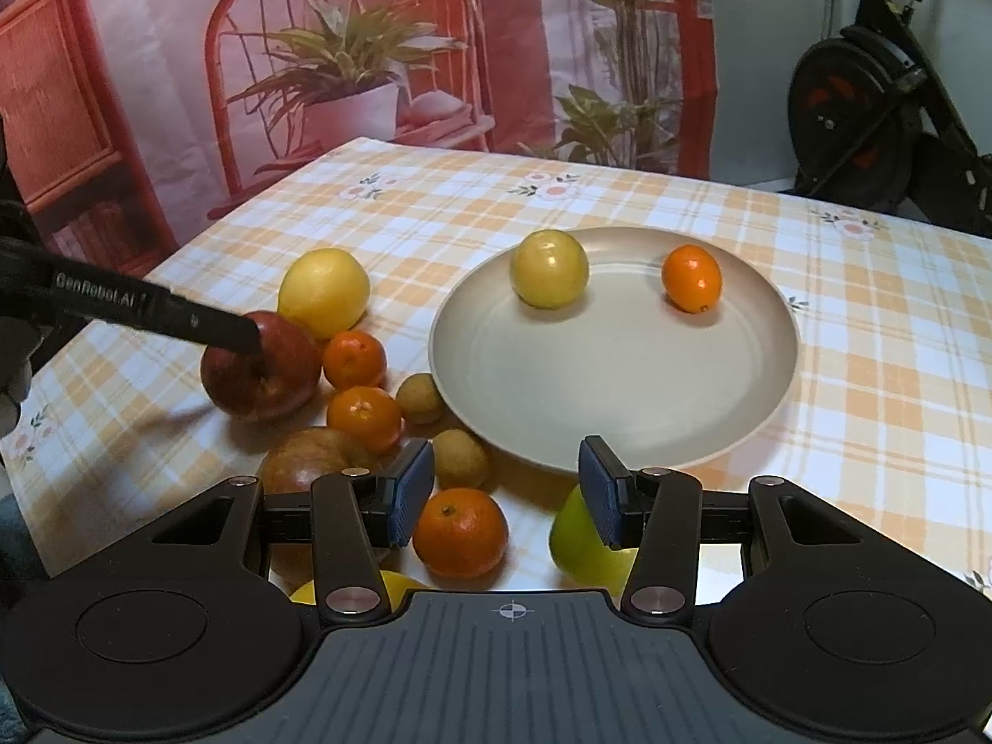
Prompt: To keep the lemon from colliding with the small orange fruit @ (692,280), which sideways direction in the image should it not be moved, left or right?
Response: Right.

Prompt: If a tool sweeps the lemon leftward in the camera image, does the lemon get closer to the green apple @ (586,550)?
Response: No.

Prompt: Were the brownish apple @ (309,460) swapped with the yellow-green fruit @ (550,277), would the brownish apple @ (309,460) move toward the left side of the frame?
Response: No.

Prompt: In the camera image, is it false that the tangerine @ (461,533) isn't on the brownish apple @ (309,460)'s right?
Response: Yes.

Prompt: Moving straight from the camera at a steady speed, which of the green apple @ (586,550) or the small orange fruit @ (692,280) would be reached later?
Response: The small orange fruit.

Prompt: With +z pointing forward from the camera, does the yellow-green fruit @ (550,277) have the lesser z coordinate compared with the green apple @ (586,550)?
Response: No.

